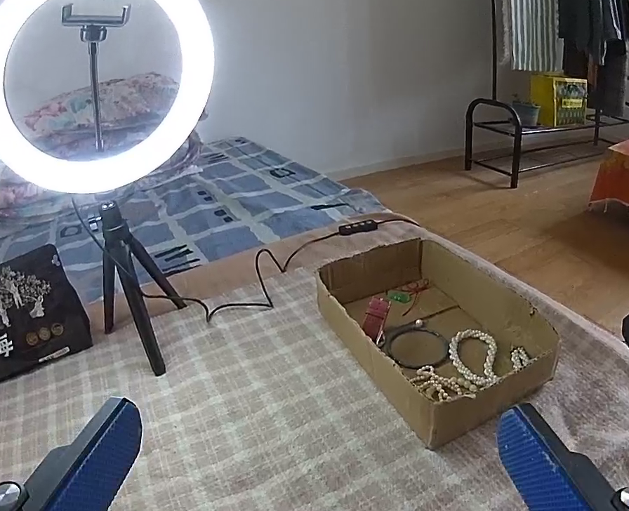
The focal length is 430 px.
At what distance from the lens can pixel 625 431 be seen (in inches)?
12.45

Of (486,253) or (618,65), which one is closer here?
(486,253)

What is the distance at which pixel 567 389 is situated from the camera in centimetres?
38.6

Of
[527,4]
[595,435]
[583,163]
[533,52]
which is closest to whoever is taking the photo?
[595,435]

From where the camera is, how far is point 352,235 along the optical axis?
0.745 meters

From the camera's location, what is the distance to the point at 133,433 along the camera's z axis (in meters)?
0.096

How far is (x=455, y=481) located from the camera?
0.314 metres

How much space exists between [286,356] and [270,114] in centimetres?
148.8

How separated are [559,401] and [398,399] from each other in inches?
6.92

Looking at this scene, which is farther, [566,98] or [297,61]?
[566,98]

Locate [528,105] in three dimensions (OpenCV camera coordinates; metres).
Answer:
(1.067, -0.763, 1.887)

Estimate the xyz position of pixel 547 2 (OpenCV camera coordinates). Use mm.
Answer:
(1189, -1321, 1709)

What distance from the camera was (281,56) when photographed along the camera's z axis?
168.4 cm

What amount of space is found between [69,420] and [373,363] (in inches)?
13.30

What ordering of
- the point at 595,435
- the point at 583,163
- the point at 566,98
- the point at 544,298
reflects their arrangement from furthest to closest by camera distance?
1. the point at 583,163
2. the point at 566,98
3. the point at 544,298
4. the point at 595,435

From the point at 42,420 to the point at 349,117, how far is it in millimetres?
1833

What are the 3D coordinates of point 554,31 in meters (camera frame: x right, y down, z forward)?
(1.247, -1.196, 1.795)

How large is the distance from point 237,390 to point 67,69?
4.721ft

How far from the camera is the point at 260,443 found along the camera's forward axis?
373 mm

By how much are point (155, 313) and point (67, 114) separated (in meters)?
0.745

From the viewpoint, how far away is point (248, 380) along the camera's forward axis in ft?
1.485

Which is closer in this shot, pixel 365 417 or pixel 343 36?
pixel 365 417

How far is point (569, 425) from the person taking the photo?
34.8cm
